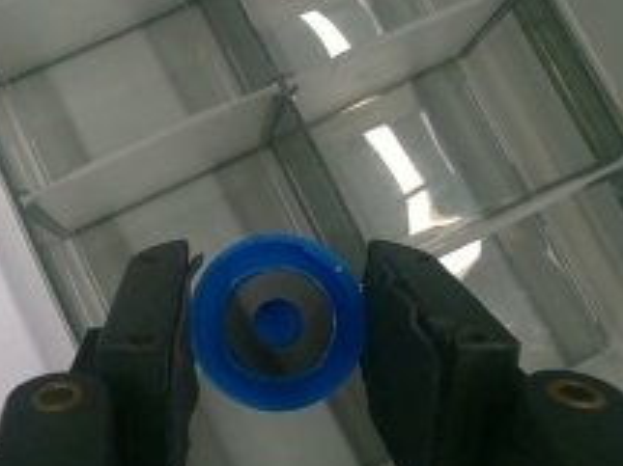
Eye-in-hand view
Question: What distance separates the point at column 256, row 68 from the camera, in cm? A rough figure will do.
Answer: 16 cm

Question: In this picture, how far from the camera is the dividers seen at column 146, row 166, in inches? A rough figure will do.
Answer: 6 in

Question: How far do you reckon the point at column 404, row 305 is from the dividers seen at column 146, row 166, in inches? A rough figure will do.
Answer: 3 in

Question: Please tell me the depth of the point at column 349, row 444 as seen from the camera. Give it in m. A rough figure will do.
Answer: 0.17 m

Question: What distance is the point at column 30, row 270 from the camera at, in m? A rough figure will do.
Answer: 0.17 m

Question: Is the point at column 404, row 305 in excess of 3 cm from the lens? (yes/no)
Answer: yes

